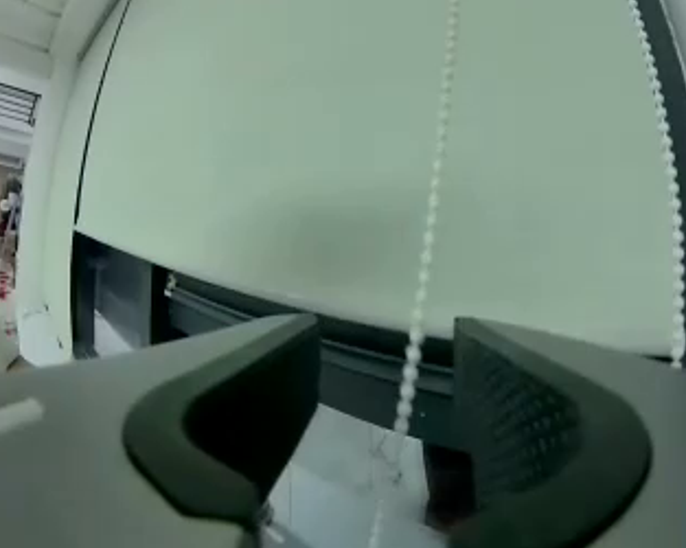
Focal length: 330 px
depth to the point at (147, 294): 740 millimeters
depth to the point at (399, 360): 388 millimeters
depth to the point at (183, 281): 699 millimeters
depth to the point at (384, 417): 418 millimeters
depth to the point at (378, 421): 425 millimeters
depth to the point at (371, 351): 411 millimeters
